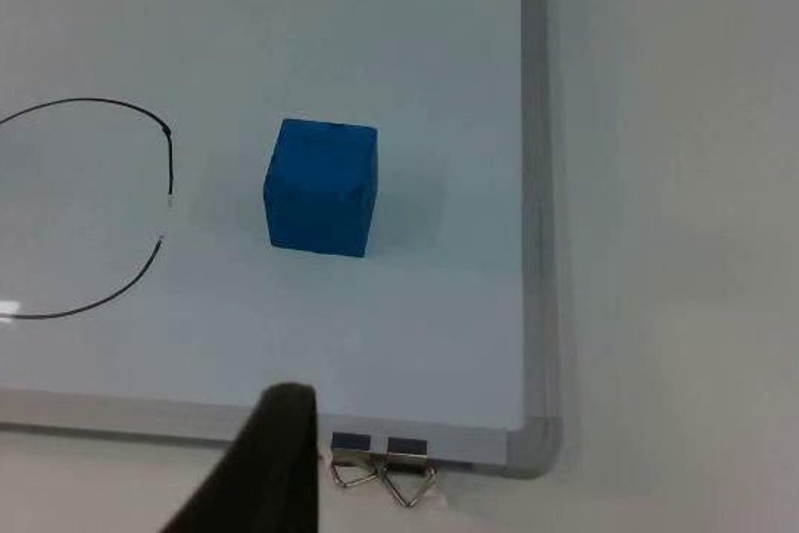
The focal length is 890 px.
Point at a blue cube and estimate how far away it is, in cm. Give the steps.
Pixel: (321, 180)
Opposite edges: (313, 250), (327, 123)
Apparent size = sqrt((327 - 313)^2 + (250 - 123)^2) = 128 px
Actual size: about 6.6 cm
Distance from the camera = focal length * actual size / apparent size = 890 * 6.6 / 128 = 45.9 cm
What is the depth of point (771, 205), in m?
0.480
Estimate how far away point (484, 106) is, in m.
0.531
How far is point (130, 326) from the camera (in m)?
0.444
